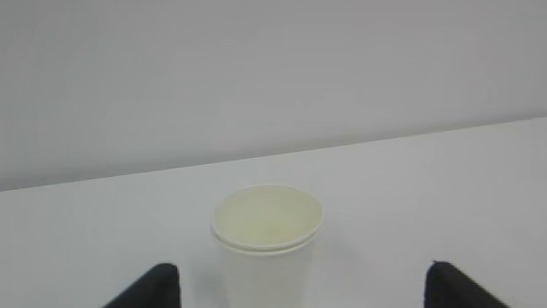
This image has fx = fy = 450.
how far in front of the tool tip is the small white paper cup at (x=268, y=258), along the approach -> 13.0 cm more.
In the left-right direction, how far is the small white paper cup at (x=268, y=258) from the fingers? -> Should be 1.9 cm left.
